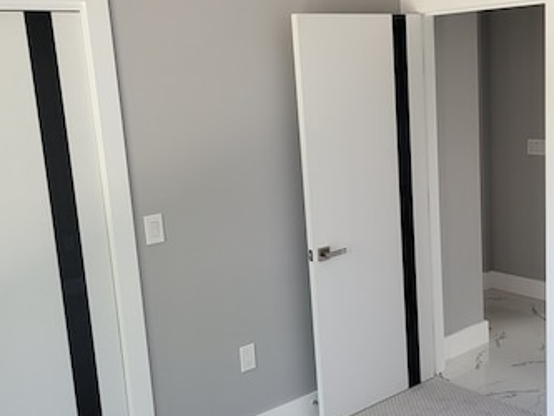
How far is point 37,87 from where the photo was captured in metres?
2.64

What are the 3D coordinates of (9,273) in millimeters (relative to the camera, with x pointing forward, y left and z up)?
(2663, 942, -234)

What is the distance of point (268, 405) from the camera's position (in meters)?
3.35

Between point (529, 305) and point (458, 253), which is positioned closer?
point (458, 253)

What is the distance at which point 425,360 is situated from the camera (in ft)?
12.5

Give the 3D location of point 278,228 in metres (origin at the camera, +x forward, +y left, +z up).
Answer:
(3.26, -0.01, -0.09)

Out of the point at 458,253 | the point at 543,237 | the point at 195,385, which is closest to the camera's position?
the point at 195,385

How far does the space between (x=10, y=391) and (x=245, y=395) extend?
100cm

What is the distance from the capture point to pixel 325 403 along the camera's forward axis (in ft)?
11.0

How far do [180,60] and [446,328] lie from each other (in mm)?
2181

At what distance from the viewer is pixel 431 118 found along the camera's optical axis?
11.9 ft

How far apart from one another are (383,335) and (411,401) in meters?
0.38

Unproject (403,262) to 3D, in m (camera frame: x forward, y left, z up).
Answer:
(3.57, -0.64, -0.27)

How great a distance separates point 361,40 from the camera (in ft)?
10.6

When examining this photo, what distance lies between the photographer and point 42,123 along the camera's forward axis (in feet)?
8.72

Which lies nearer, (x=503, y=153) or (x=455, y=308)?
(x=455, y=308)

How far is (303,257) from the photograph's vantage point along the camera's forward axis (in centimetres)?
337

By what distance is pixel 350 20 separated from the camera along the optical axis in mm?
3169

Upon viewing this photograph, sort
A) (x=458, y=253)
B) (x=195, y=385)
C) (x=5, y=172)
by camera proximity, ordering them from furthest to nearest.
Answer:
(x=458, y=253) > (x=195, y=385) > (x=5, y=172)

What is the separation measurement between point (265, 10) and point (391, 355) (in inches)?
70.5

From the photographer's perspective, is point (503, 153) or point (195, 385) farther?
point (503, 153)

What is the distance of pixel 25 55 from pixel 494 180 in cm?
362

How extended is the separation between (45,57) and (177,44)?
0.50m
